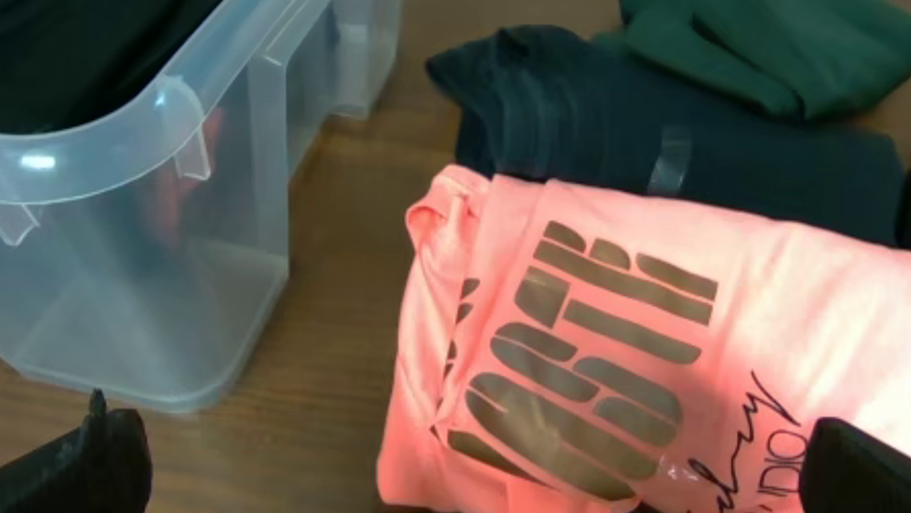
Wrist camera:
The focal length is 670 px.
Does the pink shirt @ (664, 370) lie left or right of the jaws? Right.
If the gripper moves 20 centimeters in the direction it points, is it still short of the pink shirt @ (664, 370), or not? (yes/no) No.
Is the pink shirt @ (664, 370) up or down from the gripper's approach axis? Down.
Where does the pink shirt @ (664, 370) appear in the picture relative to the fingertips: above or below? Above.
